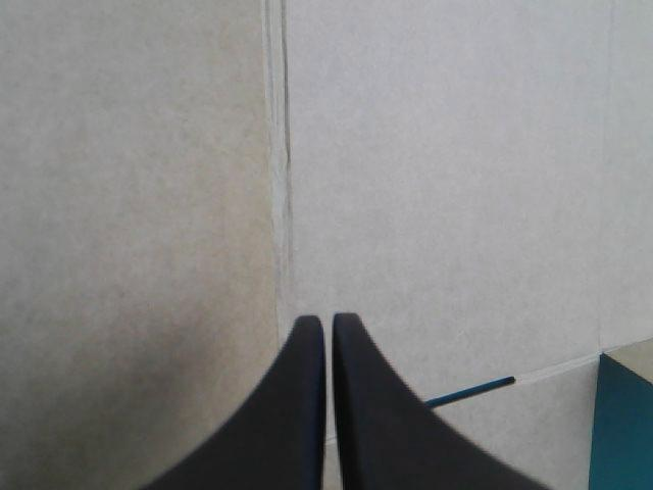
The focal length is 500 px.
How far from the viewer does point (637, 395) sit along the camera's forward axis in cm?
25.7

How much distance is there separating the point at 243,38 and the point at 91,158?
6.6cm

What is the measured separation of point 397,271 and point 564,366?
0.121 m

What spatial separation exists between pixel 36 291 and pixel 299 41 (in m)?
0.113

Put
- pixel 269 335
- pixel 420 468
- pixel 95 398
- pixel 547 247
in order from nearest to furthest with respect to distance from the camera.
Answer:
pixel 420 468, pixel 95 398, pixel 269 335, pixel 547 247

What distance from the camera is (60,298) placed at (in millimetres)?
107

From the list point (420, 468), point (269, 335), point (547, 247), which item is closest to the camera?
point (420, 468)

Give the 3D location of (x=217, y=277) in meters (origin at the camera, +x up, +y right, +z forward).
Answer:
(-0.017, -0.031, 0.148)

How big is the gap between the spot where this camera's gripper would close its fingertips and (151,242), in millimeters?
52

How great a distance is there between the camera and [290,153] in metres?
0.176

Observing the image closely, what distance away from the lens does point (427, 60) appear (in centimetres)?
19.6

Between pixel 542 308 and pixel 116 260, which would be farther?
pixel 542 308

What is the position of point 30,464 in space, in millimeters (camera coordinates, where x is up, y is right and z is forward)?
(-49, -59, 103)

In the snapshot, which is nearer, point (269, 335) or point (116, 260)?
point (116, 260)

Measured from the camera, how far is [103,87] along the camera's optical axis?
115 millimetres

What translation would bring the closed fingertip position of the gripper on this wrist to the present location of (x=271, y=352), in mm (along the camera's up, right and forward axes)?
(-15, -19, 56)

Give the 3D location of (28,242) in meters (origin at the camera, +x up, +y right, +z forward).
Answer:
(-0.005, -0.059, 0.101)

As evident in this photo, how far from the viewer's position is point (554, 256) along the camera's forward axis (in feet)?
0.801

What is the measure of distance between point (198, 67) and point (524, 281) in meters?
0.176

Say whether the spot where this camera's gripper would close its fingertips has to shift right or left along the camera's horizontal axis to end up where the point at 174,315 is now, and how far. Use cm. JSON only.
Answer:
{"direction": "left", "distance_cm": 4.1}

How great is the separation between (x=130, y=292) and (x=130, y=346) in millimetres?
13

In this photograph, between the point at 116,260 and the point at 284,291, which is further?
the point at 284,291

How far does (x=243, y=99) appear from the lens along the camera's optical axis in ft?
0.511

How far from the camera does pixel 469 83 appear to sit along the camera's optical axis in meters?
0.207

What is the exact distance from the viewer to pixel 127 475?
0.401ft

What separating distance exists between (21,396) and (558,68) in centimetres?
23.2

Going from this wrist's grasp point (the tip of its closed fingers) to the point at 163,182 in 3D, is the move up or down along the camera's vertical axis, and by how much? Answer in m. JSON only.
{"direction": "up", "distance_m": 0.041}
